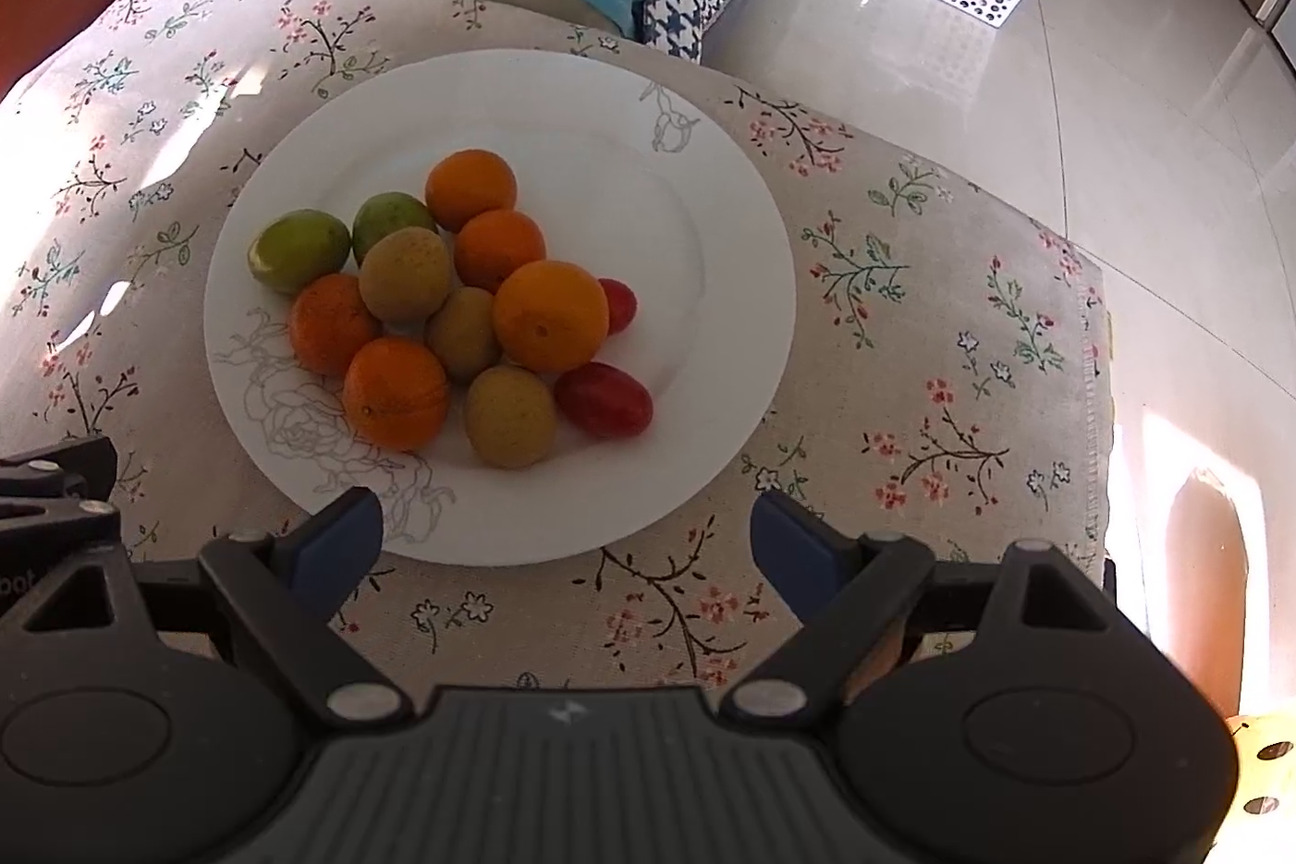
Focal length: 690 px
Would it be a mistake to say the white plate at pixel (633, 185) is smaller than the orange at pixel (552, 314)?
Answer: Yes
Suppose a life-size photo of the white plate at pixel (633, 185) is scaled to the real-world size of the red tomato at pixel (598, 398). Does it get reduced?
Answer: Yes
